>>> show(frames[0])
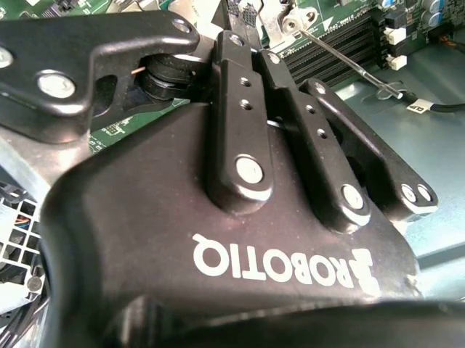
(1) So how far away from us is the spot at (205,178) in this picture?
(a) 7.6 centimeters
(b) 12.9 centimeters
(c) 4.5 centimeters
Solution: (a)
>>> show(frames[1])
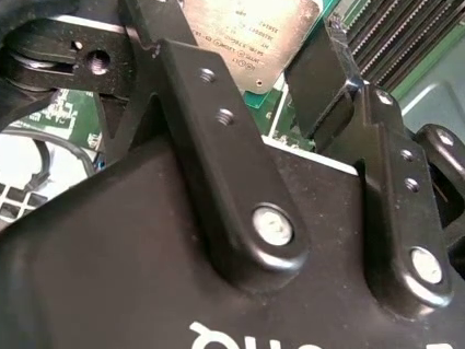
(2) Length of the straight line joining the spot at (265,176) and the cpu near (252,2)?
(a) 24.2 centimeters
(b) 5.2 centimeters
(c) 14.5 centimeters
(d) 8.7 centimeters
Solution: (d)
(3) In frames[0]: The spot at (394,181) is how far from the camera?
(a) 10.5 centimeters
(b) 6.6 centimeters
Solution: (a)
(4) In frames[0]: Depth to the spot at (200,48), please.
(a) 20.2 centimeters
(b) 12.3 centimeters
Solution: (b)
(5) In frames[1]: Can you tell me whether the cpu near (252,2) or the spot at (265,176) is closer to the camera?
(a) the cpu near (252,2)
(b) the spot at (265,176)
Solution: (b)
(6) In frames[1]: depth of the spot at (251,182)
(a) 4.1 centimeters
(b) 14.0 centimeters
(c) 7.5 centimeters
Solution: (c)
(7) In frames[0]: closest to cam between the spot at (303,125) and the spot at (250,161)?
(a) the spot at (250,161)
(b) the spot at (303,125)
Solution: (a)
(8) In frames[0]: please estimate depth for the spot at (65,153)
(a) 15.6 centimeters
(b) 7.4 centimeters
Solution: (b)
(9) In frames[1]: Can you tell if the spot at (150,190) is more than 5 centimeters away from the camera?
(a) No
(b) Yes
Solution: (b)
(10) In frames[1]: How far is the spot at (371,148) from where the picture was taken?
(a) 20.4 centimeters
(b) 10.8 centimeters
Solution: (b)
